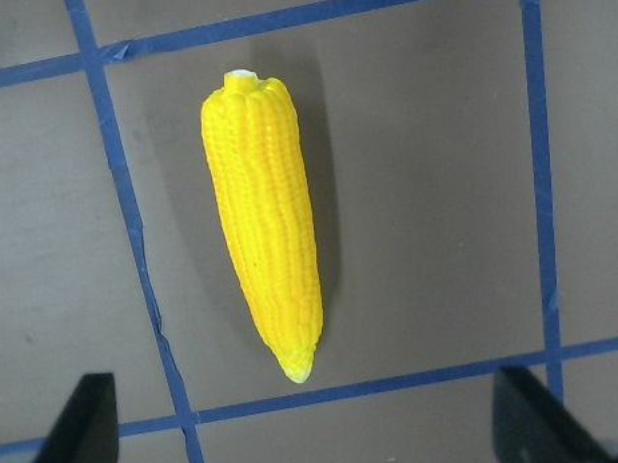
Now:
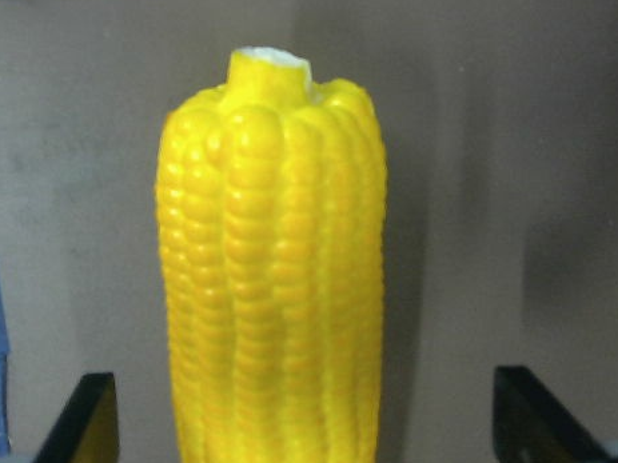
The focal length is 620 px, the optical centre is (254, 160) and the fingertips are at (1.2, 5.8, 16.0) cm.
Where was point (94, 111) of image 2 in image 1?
[168, 106]
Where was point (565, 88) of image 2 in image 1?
[379, 63]
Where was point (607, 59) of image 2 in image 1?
[397, 47]
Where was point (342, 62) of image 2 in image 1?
[274, 68]
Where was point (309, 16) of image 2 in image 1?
[257, 50]
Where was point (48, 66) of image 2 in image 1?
[146, 90]
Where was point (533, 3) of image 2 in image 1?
[357, 28]
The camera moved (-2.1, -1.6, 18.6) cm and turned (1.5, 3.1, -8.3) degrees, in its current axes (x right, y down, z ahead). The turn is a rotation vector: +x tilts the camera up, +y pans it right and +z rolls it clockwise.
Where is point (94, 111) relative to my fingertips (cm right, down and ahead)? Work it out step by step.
Match in image 1: (168, 106)
Lens distortion: too large to triangulate
Depth by eye ≈ 15.6 cm
Right of the camera = (x - centre x) * depth / focal length = (94 - 254) * 15.6 / 620 = -4.0 cm
Down from the camera = (y - centre y) * depth / focal length = (111 - 160) * 15.6 / 620 = -1.2 cm
Offset = (right, down, depth) - fingertips = (-4.0, -1.2, 15.6) - (1.2, 5.8, 16.0) = (-5.2, -7.0, -0.4) cm
Would closing now pinch that exact spot? no
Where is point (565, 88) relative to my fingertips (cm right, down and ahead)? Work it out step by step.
Match in image 1: (379, 63)
Lens distortion: small
Corrected for the turn = (379, 63) rotated by (-1.5, -3.1, 8.3) degrees = (355, 97)
Shift in x = 355 - 565 = -210 px
Pixels from centre = 355 - 254 = 101 px
Depth = (focal length * move right - pixels from centre * move ahead) / shift = (620 * (-2.1) - 101 * 18.6) / (-210) = (-1302 - 1878.6) / (-210) = -3180.6 / (-210) = 15.1 cm
Right of the camera = (x - centre x) * depth / focal length = (565 - 254) * 15.1 / 620 = 7.6 cm
Down from the camera = (y - centre y) * depth / focal length = (88 - 160) * 15.1 / 620 = -1.8 cm
Offset = (right, down, depth) - fingertips = (7.6, -1.8, 15.1) - (1.2, 5.8, 16.0) = (6.4, -7.6, -0.9) cm
Would closing now pinch that exact spot? no
